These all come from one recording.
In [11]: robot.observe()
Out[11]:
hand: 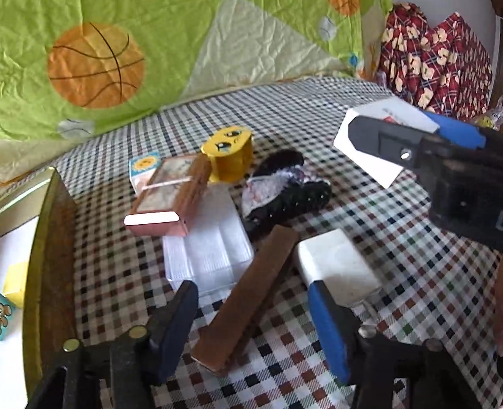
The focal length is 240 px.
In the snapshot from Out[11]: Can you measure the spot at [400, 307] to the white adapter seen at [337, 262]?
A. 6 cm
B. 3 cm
A
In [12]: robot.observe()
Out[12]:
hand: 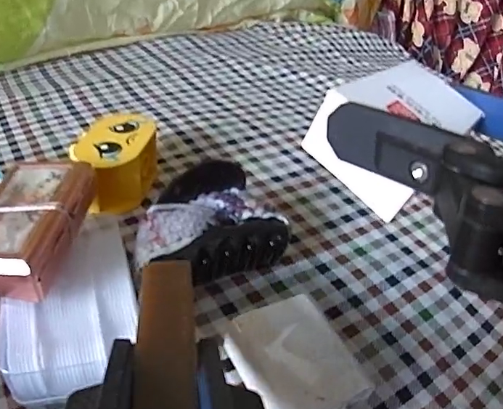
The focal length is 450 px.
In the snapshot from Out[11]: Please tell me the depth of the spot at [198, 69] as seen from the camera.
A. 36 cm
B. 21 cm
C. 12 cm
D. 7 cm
A
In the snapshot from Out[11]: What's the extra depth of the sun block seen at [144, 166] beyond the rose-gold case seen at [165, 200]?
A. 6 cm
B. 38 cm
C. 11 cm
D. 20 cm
A
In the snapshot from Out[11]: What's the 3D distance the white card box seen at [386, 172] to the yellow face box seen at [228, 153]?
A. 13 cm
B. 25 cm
A
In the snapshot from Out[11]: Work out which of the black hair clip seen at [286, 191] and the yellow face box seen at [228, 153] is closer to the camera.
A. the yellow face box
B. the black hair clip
B
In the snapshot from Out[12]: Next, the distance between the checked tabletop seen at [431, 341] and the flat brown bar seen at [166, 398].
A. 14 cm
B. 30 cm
A
